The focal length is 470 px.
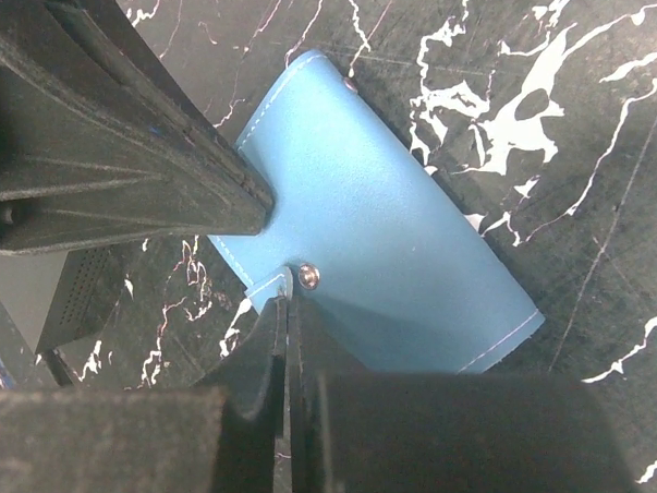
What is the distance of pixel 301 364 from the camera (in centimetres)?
8.8

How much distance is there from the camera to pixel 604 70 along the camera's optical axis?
124 millimetres

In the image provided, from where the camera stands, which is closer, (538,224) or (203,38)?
(538,224)

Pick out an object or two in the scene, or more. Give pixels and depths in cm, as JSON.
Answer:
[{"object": "case", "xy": [379, 242], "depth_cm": 13.5}]

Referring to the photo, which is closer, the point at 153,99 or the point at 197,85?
the point at 153,99

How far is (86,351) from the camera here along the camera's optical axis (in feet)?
0.93

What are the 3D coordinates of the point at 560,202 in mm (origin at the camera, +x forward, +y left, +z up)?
(134, -64, 12)

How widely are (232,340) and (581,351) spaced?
138 mm

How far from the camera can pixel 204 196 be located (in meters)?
0.14

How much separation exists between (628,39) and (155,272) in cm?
20.8

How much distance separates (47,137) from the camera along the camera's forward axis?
0.11 metres

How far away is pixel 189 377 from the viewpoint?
0.770 ft

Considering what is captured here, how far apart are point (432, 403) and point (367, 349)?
0.351ft

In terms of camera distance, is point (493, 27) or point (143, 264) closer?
point (493, 27)

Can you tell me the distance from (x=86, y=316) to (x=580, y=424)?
29.2 centimetres

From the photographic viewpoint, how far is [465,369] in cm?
12.5

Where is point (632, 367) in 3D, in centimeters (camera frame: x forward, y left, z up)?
(13.3, -8.2, -3.3)

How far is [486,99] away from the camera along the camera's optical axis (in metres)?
0.14
